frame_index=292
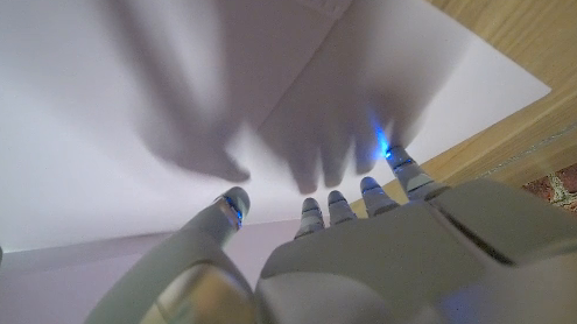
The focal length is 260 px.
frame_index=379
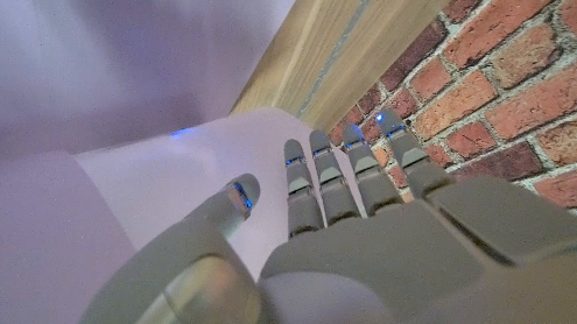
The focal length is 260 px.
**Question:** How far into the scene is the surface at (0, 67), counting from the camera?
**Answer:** 0.143 m.

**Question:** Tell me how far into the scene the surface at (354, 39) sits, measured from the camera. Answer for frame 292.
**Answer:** 0.081 m.

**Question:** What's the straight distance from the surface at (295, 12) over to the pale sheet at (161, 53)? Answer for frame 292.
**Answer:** 0.038 m.

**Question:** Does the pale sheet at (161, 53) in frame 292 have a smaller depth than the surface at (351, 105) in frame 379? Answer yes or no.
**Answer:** Yes.

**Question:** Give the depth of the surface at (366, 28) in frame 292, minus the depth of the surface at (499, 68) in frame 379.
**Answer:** -0.348 m.

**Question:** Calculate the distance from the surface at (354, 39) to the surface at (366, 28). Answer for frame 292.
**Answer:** 0.004 m.

